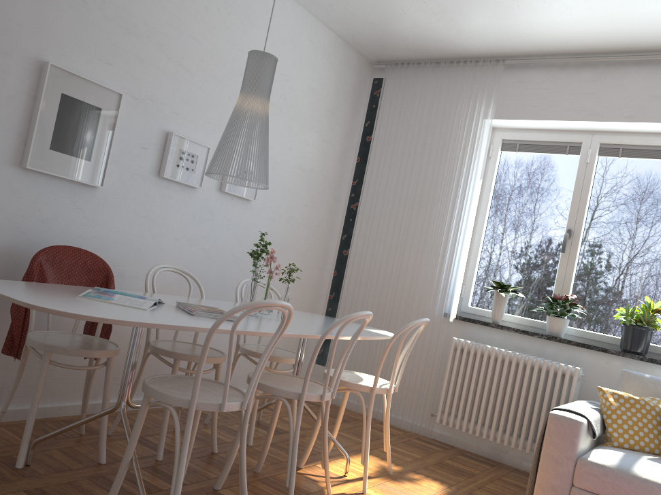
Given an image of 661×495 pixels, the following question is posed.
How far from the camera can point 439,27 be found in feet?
14.1

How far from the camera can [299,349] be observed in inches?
132

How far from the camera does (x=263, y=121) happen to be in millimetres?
2692

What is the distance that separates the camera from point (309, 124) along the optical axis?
184 inches

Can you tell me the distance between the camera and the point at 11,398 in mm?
2750

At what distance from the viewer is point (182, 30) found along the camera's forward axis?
3.57 metres

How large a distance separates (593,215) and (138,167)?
3123 millimetres

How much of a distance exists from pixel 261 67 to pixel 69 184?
1.23m

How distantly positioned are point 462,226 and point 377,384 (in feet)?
5.92

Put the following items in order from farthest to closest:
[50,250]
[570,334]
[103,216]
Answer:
[570,334] → [103,216] → [50,250]

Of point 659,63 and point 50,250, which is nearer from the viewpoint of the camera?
point 50,250

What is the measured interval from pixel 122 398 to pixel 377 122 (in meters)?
3.36

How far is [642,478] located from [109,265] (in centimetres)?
291

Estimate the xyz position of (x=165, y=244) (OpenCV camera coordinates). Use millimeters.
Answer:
(-1007, -18, 3691)

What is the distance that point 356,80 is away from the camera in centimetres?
510

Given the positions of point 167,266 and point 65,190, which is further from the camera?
point 167,266

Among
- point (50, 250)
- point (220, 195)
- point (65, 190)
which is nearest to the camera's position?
point (50, 250)

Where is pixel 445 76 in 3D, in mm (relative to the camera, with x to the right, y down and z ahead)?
(905, -1346, 4775)

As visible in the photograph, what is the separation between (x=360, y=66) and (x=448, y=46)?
835 millimetres

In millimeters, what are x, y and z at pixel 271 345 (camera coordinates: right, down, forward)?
(-222, 370, 2278)

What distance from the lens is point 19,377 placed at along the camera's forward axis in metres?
2.74

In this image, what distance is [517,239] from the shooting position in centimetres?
461

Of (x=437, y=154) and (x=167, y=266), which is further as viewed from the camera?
(x=437, y=154)
